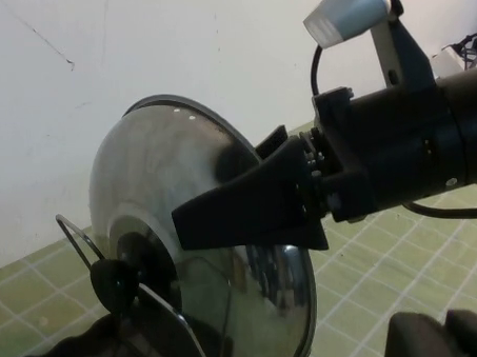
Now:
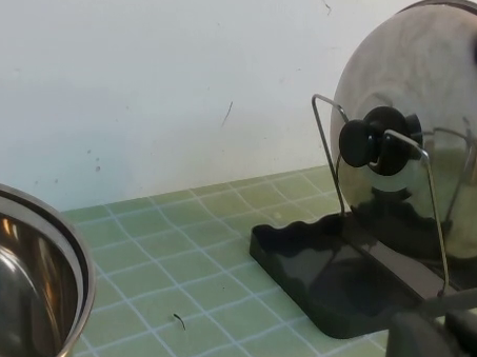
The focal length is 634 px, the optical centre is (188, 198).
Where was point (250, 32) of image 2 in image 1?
out of view
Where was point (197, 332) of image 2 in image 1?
out of view
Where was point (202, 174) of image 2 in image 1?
out of view
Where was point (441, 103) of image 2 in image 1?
hidden
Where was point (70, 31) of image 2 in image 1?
out of view
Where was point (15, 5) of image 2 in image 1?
out of view
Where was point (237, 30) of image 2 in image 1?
out of view
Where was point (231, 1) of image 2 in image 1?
out of view
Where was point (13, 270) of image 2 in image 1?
out of view
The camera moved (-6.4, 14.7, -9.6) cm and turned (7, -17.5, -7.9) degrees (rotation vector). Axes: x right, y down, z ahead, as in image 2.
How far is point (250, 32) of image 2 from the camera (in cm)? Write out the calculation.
In image 1: out of view, so can't triangulate
Depth by eye: about 63.7 cm
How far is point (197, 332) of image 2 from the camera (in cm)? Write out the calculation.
In image 1: out of view, so can't triangulate
Depth by eye: about 50.8 cm
